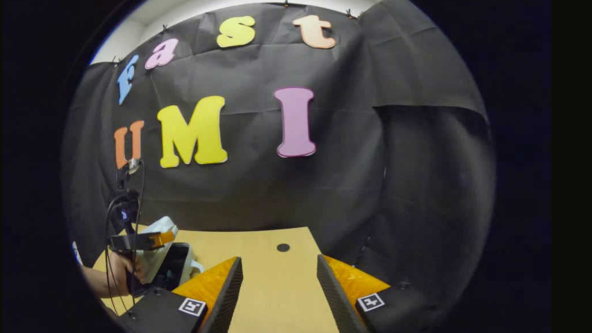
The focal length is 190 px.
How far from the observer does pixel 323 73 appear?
2.608 feet

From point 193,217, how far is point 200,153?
35.0cm

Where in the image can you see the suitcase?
(164, 224)

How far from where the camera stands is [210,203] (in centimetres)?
78.4

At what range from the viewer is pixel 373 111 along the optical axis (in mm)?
895

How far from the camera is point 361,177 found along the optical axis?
0.90m

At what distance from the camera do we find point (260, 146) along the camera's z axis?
783 mm

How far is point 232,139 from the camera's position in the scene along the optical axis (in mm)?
771

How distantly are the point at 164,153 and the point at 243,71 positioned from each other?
1.841ft

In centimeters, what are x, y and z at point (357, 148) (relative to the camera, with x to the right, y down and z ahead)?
(30.4, -10.8, 89.3)

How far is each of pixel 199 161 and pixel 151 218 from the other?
44.0 cm

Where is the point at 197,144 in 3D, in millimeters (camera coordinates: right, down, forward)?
(-423, -124, 743)

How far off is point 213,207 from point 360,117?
862mm

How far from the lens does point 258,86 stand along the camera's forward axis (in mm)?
757

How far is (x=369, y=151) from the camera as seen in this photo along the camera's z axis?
0.90m
